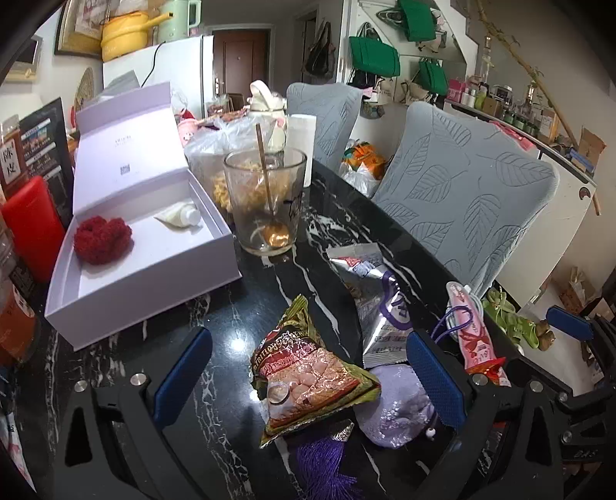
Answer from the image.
Distance of the purple tassel at 323,462 from the lens?
[A] 168 millimeters [B] 117 millimeters [C] 81 millimeters
B
How far apart are the green-edged snack packet at 308,369 and the lilac drawstring pouch at 396,404 in real space, point to point?
[A] 67 millimeters [B] 11 millimeters [C] 20 millimeters [D] 37 millimeters
A
For the lilac drawstring pouch at 396,404 and the small white tube at 179,217, whose distance to the camera is larger?
[A] the small white tube [B] the lilac drawstring pouch
A
Would the green-edged snack packet at 308,369 be farther from the viewpoint than the open lilac box at 154,269?
[A] Yes [B] No
B
How far from the camera would you say the black marbled desk at 269,285 is?
[A] 480 millimeters [B] 244 millimeters
B
Work out which of the point at 281,155 and the point at 138,199 is closer to the camera.
[A] the point at 138,199 [B] the point at 281,155
B
Quick one: depth of the point at 125,202?
[A] 175 millimeters [B] 291 millimeters
B
Let me know the depth of the point at 225,393.
[A] 379 millimeters [B] 243 millimeters [C] 157 millimeters
C
